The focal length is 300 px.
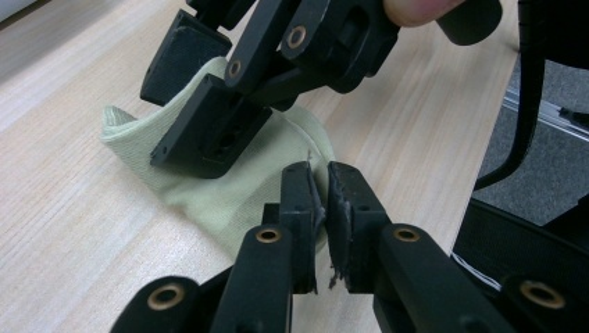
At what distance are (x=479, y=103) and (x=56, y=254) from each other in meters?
0.206

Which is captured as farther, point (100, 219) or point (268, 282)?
point (100, 219)

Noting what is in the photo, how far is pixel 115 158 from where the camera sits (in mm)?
131

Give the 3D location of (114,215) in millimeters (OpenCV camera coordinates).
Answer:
(-72, 20, 121)

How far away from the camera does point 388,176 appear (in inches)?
5.41

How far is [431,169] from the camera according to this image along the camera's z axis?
0.140m

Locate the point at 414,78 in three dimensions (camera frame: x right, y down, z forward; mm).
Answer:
(66, -49, 165)

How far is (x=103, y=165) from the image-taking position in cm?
12.9

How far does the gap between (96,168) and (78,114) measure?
0.032 metres

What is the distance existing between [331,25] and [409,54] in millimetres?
116

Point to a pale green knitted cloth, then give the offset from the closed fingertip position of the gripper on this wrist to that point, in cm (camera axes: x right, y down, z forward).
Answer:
(236, 193), offset (-2.9, 0.2, -1.0)

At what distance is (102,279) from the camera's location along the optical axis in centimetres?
11.0

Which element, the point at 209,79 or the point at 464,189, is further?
the point at 464,189

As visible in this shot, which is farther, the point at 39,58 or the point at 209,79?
the point at 39,58

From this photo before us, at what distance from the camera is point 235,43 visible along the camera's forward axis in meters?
0.165

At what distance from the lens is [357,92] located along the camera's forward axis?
0.158m

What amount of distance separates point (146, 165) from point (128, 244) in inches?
1.26

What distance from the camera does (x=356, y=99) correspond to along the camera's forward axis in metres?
0.156
